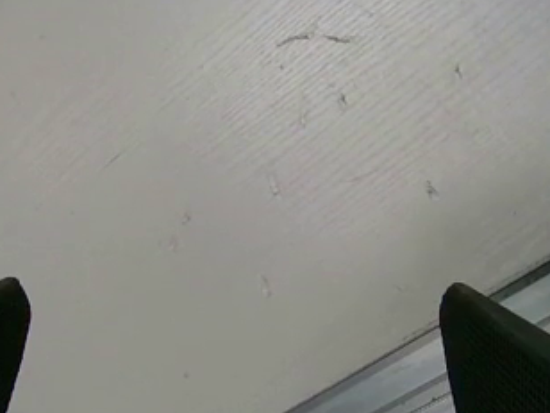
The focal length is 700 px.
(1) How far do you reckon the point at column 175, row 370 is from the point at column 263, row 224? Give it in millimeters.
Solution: 93 millimeters
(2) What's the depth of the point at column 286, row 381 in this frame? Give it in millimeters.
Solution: 334 millimeters
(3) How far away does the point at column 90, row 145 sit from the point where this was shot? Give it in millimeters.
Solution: 368 millimeters
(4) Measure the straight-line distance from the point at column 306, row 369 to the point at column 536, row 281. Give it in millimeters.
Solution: 112 millimeters
